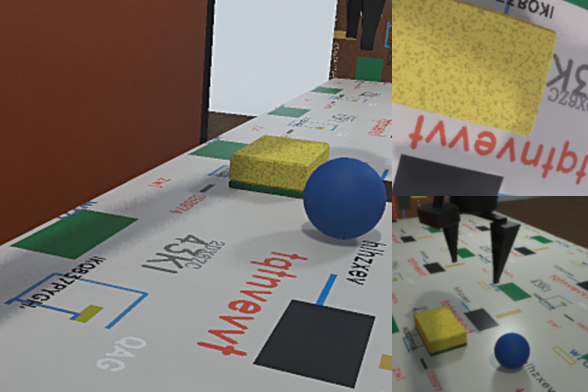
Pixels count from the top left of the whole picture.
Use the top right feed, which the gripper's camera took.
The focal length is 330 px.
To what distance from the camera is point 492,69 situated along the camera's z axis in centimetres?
19.2

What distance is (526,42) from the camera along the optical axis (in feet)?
0.640

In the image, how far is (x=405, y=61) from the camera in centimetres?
17.8

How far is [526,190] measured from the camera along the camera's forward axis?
241 millimetres
